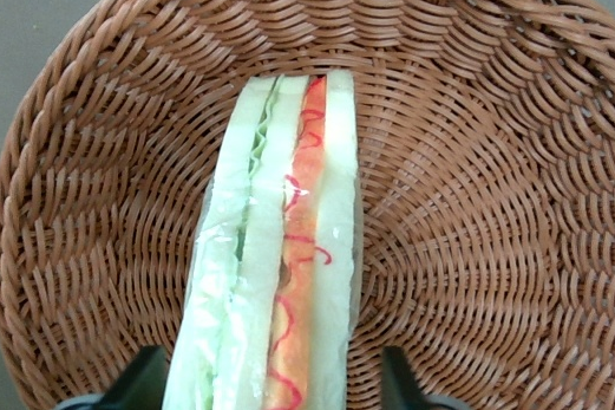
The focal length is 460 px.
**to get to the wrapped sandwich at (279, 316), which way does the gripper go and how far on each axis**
Move 0.003 metres right, 0.029 metres up and 0.029 metres back.

